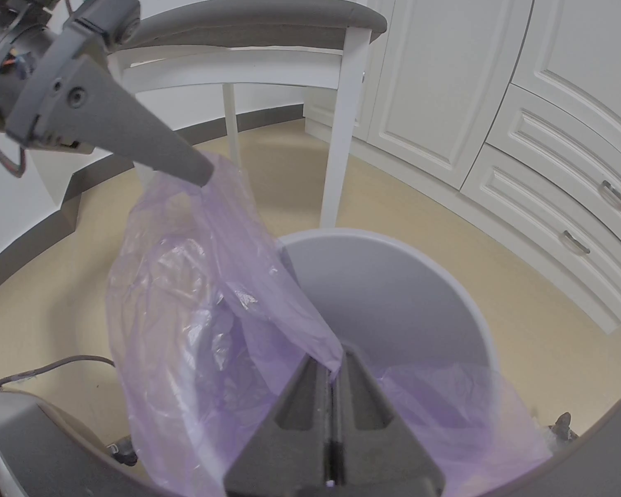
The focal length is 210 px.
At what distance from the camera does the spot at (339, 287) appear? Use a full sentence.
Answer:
Looking through the camera, the spot at (339, 287) is about 9.9 inches away.
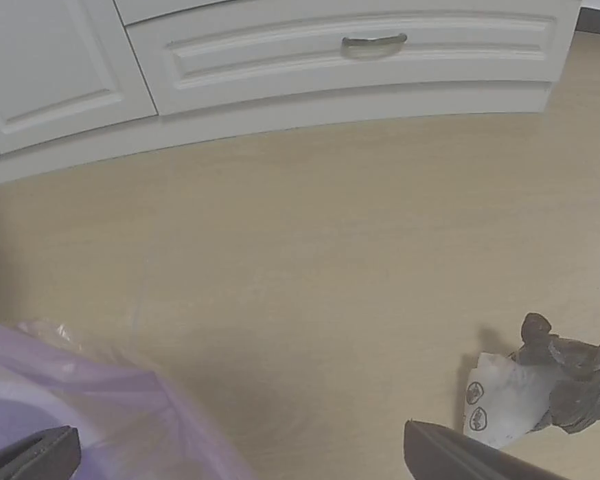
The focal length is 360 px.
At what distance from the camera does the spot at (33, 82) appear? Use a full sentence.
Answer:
Looking through the camera, the spot at (33, 82) is about 20.3 inches away.
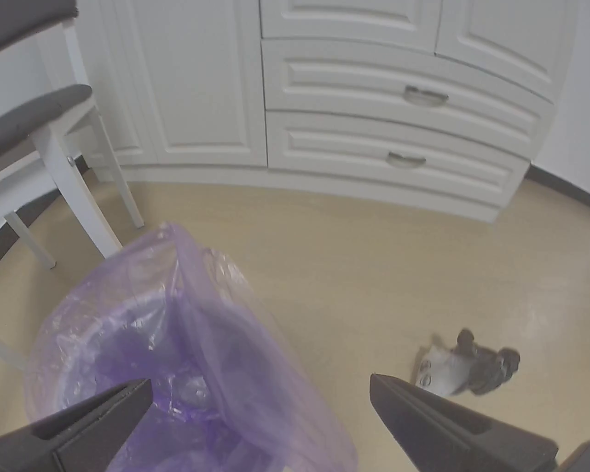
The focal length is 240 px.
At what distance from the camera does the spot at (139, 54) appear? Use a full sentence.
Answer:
Looking through the camera, the spot at (139, 54) is about 19.6 inches away.
